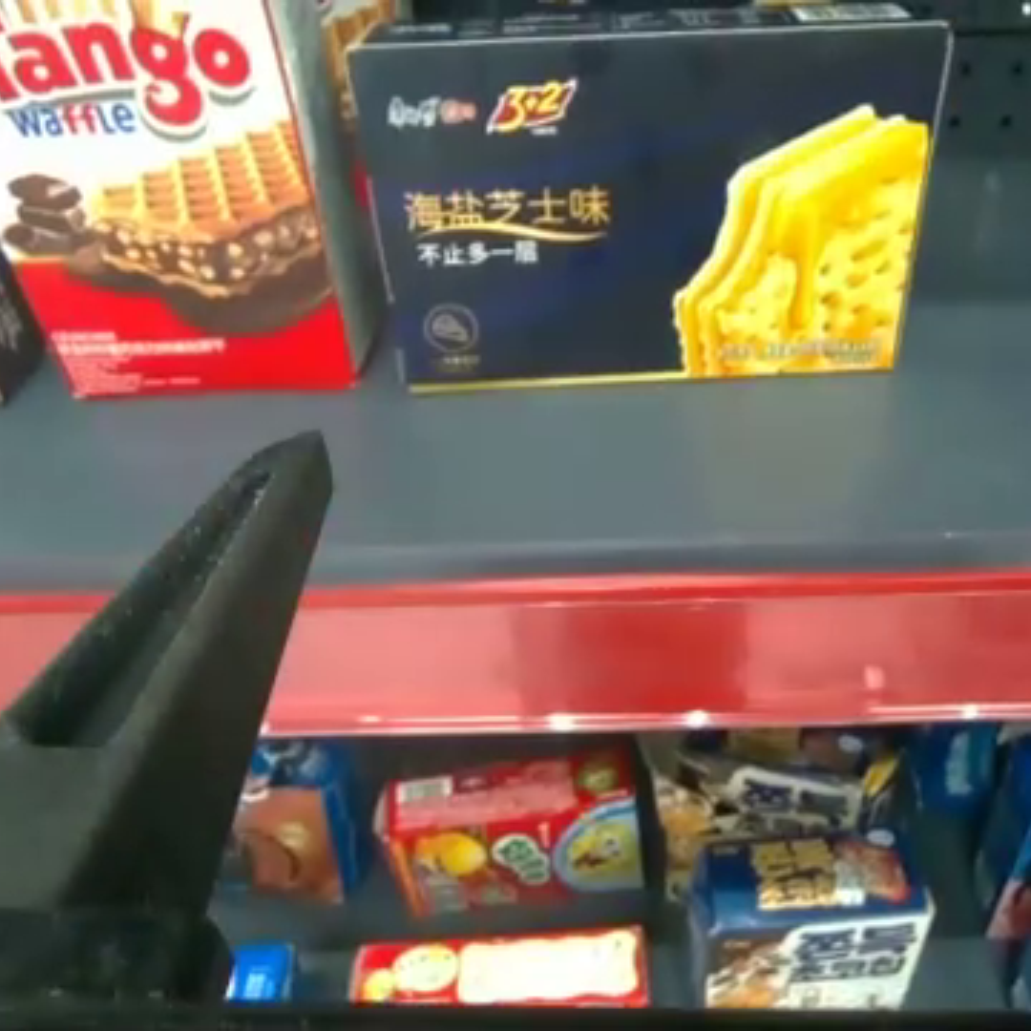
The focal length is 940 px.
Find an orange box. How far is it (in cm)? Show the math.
Location: (508, 831)
Edge pixels: (384, 852), (637, 816)
Apparent size = √((637 − 384)² + (852 − 816)²) = 256 px
Actual size ≈ 14.0 cm
Distance from the camera = focal length × actual size / apparent size = 940 × 14.0 / 256 = 51.4 cm
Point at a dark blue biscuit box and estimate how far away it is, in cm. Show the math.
Location: (811, 906)
Edge pixels: (691, 920), (929, 920)
Apparent size = 929 − 691 = 238 px
Actual size ≈ 10.2 cm
Distance from the camera = focal length × actual size / apparent size = 940 × 10.2 / 238 = 40.3 cm
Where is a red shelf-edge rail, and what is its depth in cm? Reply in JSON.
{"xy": [591, 654], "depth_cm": 22.5}
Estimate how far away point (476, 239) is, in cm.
25.1
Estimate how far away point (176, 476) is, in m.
0.251
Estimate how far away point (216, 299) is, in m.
0.260
